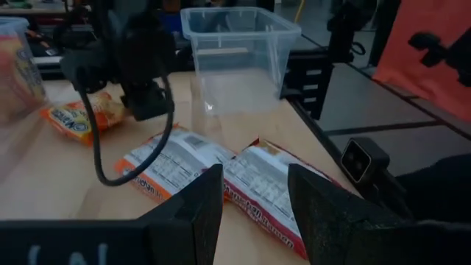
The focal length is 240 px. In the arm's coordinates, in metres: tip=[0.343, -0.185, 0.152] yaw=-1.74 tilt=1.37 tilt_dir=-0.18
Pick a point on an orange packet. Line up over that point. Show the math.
Orange packet: pixel (68, 118)
Where the gripper would land: below the image
Gap right in the image ≈ -0.266 m
Gap up in the image ≈ 0.242 m
Image right, in the arm's axes = (cos(yaw), sin(yaw)) = (cos(-1.74), sin(-1.74)) = (-0.168, -0.986)
Image up, in the arm's axes = (-sin(yaw), cos(yaw)) = (0.986, -0.168)
Move = gap right · image right + gap up · image up = -0.266 · (-0.168, -0.986) + 0.242 · (0.986, -0.168) = (0.283, 0.222) m
Goal = tip + move = (0.343, -0.185) + (0.283, 0.222) = (0.626, 0.037) m
Distance to move = √(0.283² + 0.222²) = 0.360 m
Lined up already (within 0.02 m)? 0.360 ≥ 0.02, so no
